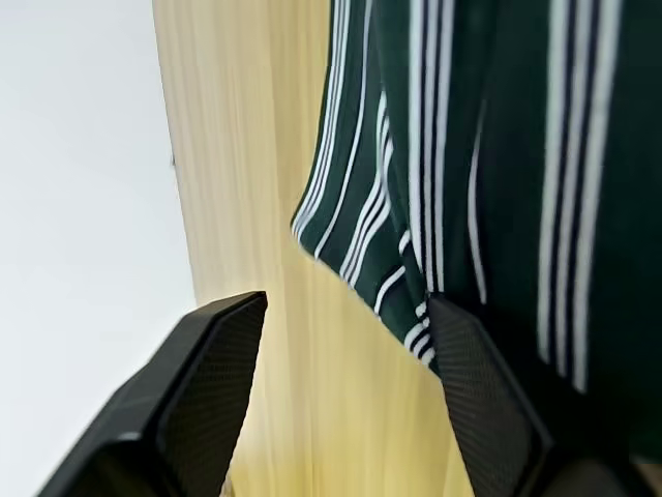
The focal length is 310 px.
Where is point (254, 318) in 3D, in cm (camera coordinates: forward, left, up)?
(9.0, 2.3, -1.4)

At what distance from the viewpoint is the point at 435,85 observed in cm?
8.8

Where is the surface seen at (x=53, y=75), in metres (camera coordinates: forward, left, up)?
(0.470, 0.430, 0.297)

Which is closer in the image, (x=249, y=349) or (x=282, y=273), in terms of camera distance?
(x=249, y=349)

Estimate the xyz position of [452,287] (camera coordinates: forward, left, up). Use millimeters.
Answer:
(94, -35, -5)

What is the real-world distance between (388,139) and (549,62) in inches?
2.03

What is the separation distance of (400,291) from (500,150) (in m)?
0.056

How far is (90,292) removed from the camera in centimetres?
57.8

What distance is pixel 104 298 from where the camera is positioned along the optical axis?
0.593 metres

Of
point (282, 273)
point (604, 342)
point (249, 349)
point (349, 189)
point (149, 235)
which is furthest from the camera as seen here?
point (149, 235)

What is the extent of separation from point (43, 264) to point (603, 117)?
72.4 cm

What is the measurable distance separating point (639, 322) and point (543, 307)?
16 mm

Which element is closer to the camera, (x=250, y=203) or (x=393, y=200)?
(x=393, y=200)

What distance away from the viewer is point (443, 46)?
0.273 feet

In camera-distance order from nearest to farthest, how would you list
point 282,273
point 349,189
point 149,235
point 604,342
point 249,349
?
point 604,342, point 249,349, point 349,189, point 282,273, point 149,235

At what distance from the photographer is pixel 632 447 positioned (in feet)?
0.206

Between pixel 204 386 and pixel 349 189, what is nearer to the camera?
pixel 204 386

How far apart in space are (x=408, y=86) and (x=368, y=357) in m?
0.113

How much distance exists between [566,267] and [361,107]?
0.299 feet

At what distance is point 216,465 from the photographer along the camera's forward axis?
0.225 feet

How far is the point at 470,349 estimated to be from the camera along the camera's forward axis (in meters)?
0.072

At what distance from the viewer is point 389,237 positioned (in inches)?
4.61

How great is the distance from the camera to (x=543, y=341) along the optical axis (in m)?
0.070
